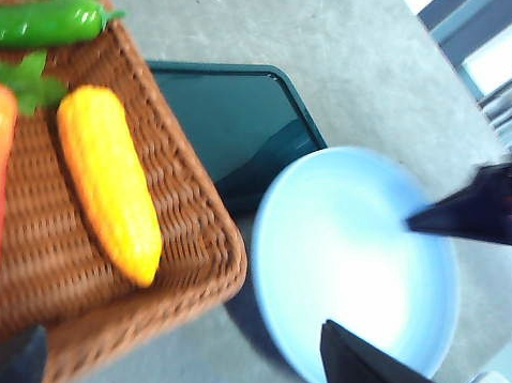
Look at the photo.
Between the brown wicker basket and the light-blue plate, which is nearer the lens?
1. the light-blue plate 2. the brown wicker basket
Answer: 2. the brown wicker basket
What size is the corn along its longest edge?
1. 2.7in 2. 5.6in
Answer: 2. 5.6in
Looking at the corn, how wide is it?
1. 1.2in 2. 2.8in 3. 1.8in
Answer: 3. 1.8in
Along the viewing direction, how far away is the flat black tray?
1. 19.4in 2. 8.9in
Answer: 1. 19.4in
